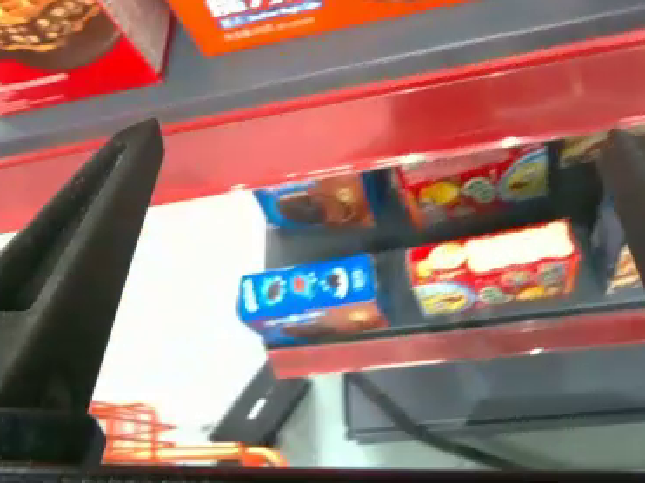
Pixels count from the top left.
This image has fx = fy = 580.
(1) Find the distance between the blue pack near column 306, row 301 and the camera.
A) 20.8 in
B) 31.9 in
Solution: A
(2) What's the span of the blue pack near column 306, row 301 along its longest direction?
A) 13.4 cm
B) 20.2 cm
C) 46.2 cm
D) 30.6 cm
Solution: A
